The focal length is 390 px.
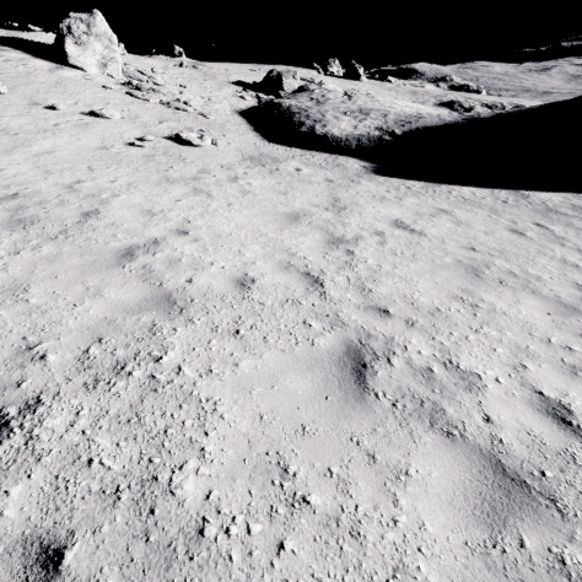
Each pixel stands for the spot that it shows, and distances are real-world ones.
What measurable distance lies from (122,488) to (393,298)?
4.11m

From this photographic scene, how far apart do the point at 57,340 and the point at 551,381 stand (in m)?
5.22

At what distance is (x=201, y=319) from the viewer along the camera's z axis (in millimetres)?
4732

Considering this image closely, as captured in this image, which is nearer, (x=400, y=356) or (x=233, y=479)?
(x=233, y=479)

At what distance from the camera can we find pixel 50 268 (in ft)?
18.8

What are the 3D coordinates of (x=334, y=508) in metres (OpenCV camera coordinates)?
(0.30, 1.47, 2.60)

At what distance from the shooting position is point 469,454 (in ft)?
9.97

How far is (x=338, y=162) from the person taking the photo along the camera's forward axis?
59.0ft

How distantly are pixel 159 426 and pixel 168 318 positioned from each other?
1.72m

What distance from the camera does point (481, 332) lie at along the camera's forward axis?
4887 mm

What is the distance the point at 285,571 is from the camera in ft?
7.38

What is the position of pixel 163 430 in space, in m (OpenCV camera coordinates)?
(-1.00, 1.11, 3.18)

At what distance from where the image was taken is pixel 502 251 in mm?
8280

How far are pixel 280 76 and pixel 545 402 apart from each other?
112 ft

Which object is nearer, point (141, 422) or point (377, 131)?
point (141, 422)

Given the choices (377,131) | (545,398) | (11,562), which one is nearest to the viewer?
(11,562)

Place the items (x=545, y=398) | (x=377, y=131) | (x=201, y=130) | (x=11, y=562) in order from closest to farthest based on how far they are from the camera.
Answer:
(x=11, y=562) < (x=545, y=398) < (x=201, y=130) < (x=377, y=131)

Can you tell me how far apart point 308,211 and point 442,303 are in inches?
198

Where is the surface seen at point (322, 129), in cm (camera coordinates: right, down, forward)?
(164, -812, 1996)

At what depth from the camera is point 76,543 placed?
94.3 inches

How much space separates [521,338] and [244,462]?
385cm

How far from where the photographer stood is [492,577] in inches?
87.1

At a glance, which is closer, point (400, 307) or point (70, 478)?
point (70, 478)
